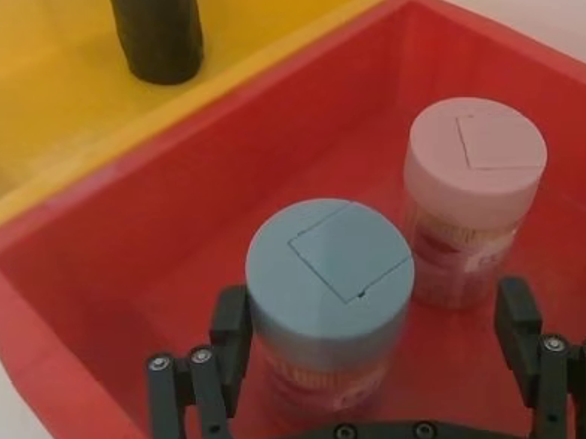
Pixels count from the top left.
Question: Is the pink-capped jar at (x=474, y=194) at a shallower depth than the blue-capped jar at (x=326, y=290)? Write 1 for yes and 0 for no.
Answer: 0

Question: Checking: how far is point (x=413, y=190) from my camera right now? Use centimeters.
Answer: Approx. 21.5 cm.

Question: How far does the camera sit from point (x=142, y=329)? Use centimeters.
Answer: Approx. 25.7 cm.

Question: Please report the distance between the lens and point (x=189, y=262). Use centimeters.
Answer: Approx. 27.4 cm.

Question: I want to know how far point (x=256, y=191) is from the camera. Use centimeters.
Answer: Approx. 28.5 cm.

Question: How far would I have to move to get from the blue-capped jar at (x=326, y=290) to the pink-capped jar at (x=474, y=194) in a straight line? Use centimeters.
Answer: Approx. 6.4 cm.

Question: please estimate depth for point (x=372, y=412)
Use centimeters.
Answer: Approx. 23.2 cm.

